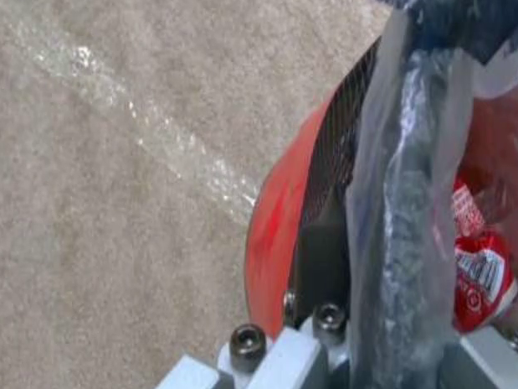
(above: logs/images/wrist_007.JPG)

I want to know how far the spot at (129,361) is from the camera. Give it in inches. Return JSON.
{"result_in": 14.9}
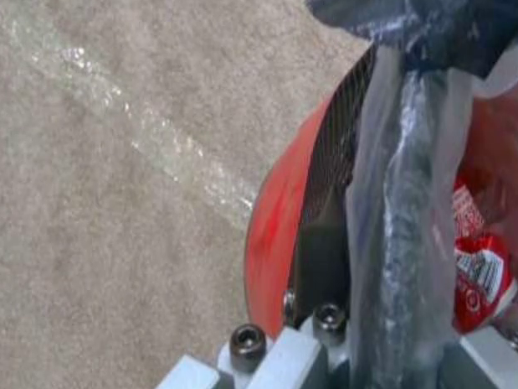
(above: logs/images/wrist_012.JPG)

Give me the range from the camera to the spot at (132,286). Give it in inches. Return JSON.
{"result_in": 15.5}
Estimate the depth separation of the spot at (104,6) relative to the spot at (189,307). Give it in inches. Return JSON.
{"result_in": 3.2}
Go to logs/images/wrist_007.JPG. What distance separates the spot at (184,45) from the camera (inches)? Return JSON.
{"result_in": 19.4}
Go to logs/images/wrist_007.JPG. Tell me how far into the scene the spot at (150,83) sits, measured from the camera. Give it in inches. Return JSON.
{"result_in": 18.5}
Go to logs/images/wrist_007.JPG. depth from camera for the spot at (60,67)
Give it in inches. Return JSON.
{"result_in": 17.8}
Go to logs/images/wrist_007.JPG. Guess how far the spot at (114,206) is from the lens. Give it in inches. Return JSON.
{"result_in": 16.5}
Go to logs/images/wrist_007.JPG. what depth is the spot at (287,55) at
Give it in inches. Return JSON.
{"result_in": 20.6}
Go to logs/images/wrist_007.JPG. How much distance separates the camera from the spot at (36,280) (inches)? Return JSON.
{"result_in": 15.1}
